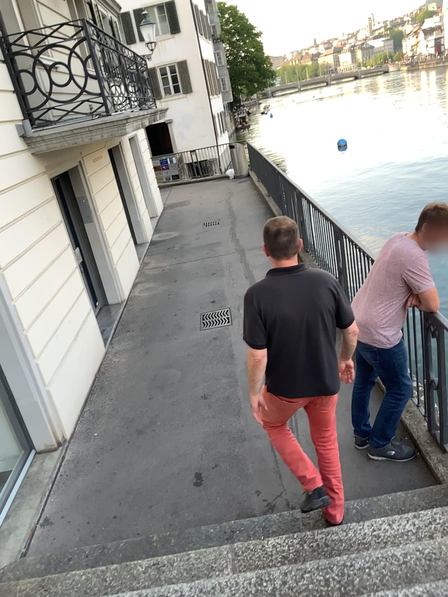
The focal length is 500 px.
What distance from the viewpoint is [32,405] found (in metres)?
4.25

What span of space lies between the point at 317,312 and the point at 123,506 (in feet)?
7.25

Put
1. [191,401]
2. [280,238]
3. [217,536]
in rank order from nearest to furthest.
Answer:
[280,238] < [217,536] < [191,401]

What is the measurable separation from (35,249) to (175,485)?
249 centimetres

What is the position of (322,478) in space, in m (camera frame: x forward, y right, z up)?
(2.87, 0.56, -1.05)

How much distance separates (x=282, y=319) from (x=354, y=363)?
1.31 meters

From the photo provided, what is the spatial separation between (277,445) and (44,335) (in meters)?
2.62

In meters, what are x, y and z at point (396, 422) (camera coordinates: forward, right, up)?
(3.72, 1.29, -0.94)

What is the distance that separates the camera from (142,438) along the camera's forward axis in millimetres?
4316

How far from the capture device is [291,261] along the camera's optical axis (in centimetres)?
240

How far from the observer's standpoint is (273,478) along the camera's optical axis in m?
3.59

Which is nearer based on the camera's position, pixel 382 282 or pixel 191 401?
pixel 382 282

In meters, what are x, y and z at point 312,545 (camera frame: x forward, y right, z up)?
(2.57, 0.45, -1.29)

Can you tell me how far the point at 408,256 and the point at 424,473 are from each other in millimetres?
1512

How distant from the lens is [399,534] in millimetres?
2559

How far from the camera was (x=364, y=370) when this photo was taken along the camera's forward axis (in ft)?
11.3

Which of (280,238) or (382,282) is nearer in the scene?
(280,238)

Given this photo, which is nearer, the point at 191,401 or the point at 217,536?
the point at 217,536

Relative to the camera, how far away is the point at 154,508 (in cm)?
351

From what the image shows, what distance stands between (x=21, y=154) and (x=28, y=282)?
1.26 meters

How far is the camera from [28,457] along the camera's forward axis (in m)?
4.38

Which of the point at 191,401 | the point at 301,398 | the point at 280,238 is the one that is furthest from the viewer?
the point at 191,401

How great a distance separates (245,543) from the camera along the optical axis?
2750 millimetres
